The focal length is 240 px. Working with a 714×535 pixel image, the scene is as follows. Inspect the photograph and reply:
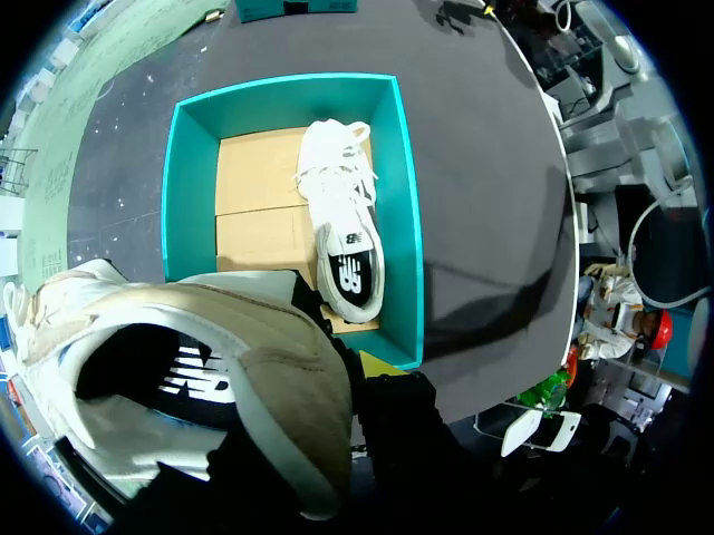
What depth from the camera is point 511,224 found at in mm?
413

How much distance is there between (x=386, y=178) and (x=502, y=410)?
6.823 ft

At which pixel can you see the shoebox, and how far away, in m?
[180,201], 0.242 m

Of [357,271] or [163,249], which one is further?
[357,271]

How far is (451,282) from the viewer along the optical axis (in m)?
0.40

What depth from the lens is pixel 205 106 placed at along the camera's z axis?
0.23 metres

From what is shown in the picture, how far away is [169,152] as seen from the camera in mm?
205

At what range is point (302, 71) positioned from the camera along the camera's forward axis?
1.134 ft

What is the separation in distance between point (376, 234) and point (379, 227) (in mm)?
84

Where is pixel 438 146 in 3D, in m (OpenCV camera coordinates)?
(0.174, -0.227, 0.385)

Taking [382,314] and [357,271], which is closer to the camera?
[357,271]

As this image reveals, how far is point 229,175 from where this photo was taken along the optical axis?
33.9 cm

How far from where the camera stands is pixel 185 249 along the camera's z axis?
0.844ft

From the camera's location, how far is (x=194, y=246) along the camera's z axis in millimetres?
280

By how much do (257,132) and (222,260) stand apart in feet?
0.75

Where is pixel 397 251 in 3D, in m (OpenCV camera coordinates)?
(0.063, -0.018, 0.296)

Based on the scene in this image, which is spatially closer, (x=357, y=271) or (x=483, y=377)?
(x=357, y=271)

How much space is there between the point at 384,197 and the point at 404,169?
7.9 centimetres
